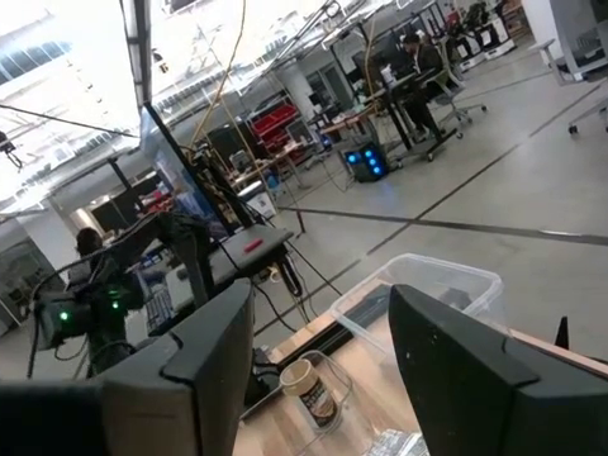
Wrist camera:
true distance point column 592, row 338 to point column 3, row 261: 17.7 feet
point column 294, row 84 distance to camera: 16.7 feet
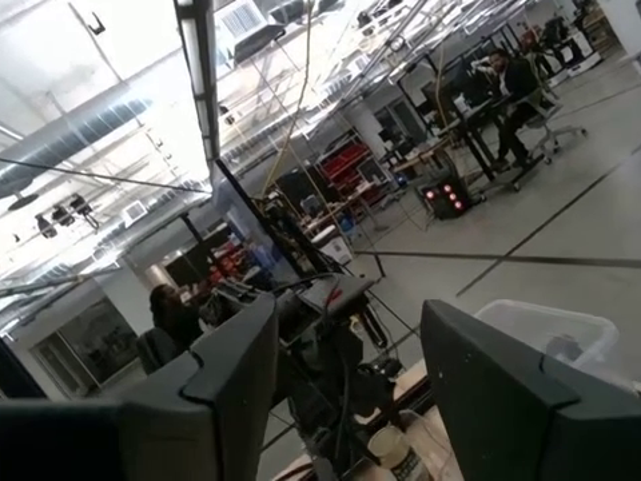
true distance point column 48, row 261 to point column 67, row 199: 2.3 feet
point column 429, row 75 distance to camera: 16.7 feet
